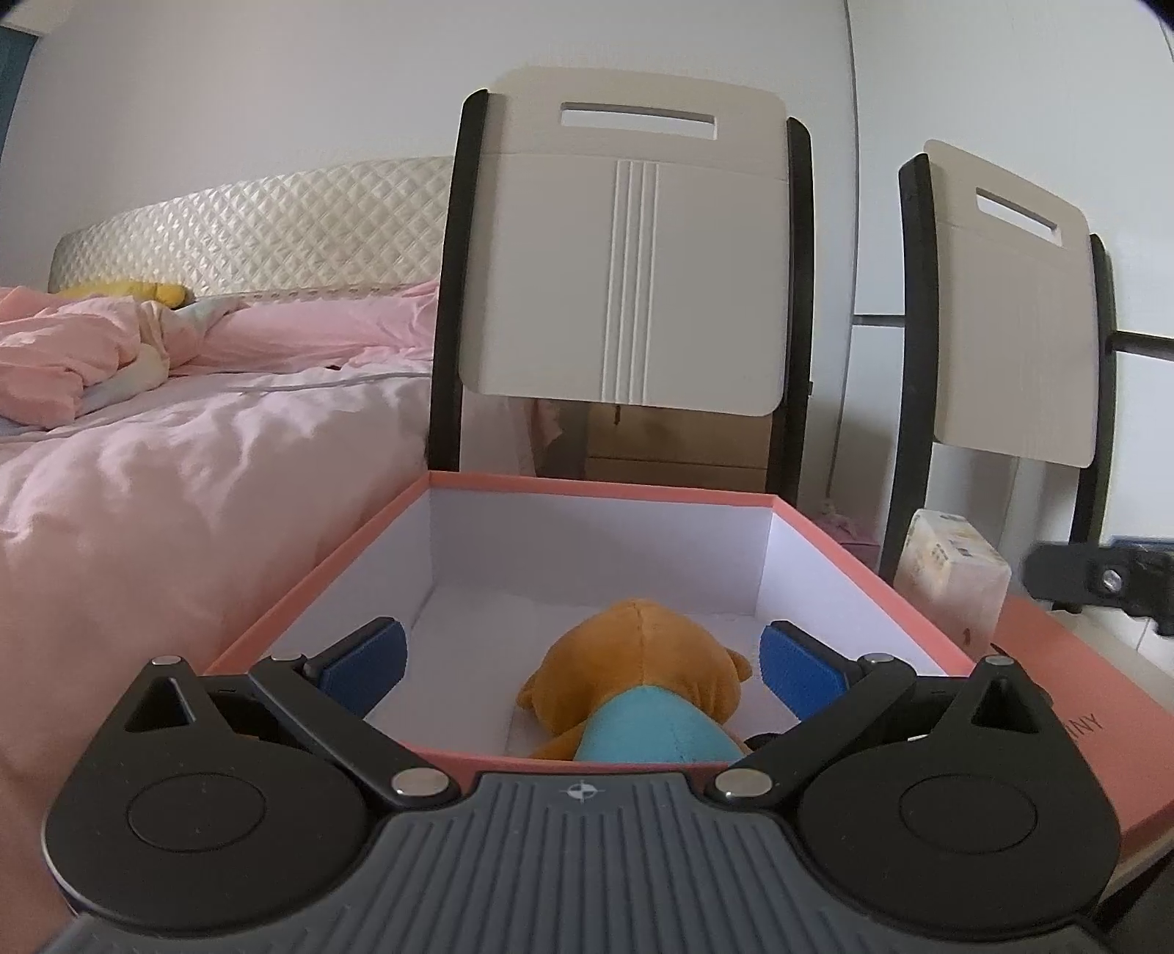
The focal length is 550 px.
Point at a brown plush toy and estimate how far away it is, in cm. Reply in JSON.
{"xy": [633, 643], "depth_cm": 28.5}
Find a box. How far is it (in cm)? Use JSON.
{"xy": [486, 568], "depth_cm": 47.3}
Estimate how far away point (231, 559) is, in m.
0.22
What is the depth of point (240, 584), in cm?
21.5
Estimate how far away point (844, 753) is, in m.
0.07
